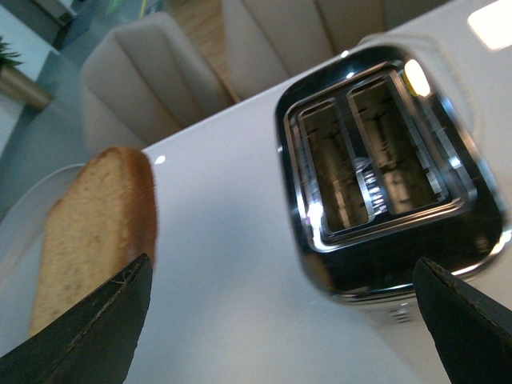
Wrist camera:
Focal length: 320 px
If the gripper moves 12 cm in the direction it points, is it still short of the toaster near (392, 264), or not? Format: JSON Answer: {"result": false}
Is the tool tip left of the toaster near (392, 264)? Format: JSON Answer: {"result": true}
